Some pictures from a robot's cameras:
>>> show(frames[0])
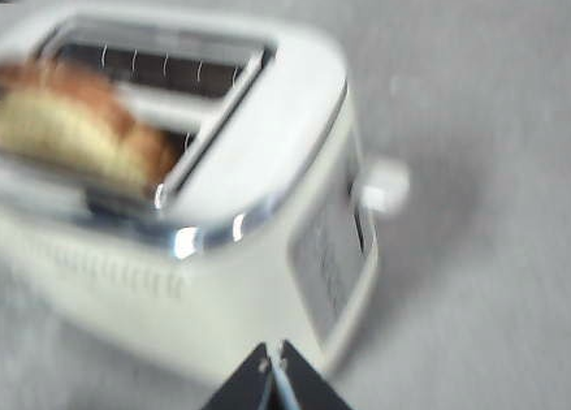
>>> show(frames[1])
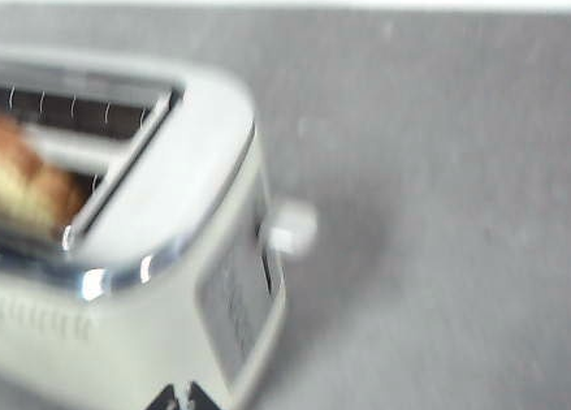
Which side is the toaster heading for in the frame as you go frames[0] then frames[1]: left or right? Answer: left
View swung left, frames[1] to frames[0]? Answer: yes
